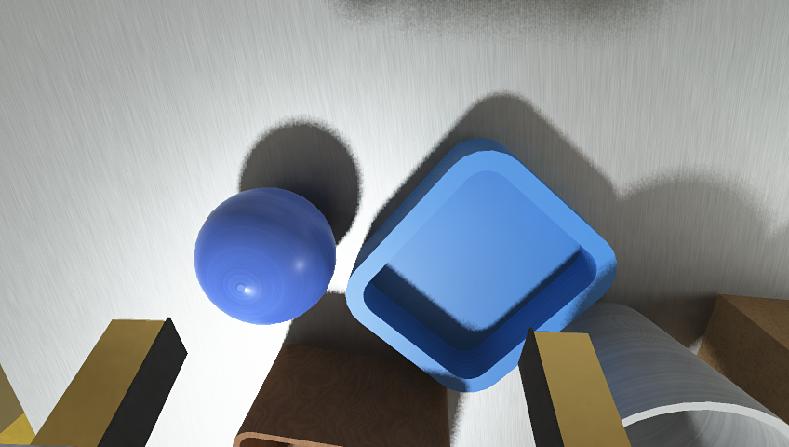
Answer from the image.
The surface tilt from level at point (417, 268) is 0°.
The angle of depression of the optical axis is 69°.
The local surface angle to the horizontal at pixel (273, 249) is 37°.
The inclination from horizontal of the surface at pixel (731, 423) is 81°.
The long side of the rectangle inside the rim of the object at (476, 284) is 0.080m.
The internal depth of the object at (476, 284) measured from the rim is 0.021m.
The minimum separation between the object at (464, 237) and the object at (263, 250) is 0.007m.
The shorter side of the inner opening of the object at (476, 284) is 0.067m.
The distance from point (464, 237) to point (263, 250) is 0.088m.
